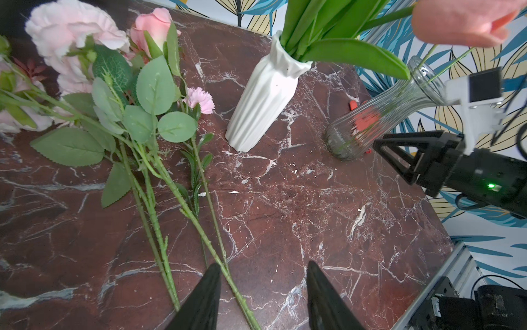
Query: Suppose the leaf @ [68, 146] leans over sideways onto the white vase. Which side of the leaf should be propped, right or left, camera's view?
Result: Right
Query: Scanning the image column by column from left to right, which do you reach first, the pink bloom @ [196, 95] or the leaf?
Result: The leaf
